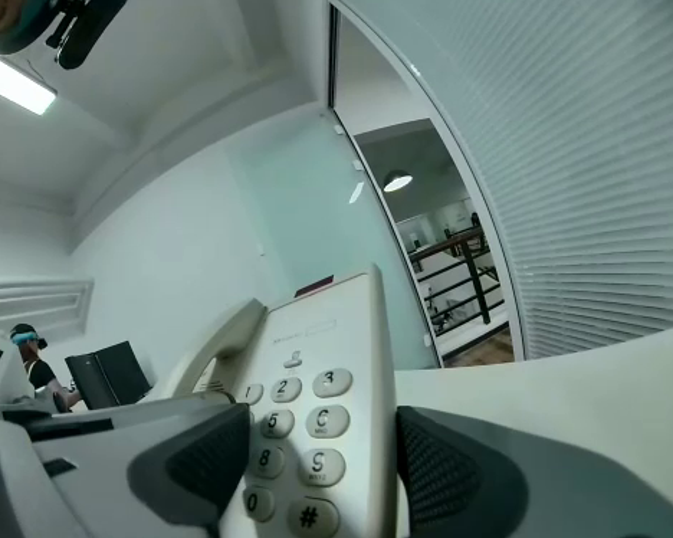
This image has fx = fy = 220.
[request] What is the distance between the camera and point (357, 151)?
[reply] 1.577 m.
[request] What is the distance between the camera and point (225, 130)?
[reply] 1.620 m.
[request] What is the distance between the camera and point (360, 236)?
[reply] 1.522 m.
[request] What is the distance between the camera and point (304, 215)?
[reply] 1.525 m.
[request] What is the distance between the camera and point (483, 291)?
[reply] 1.869 m.
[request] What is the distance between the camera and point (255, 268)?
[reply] 1.500 m.
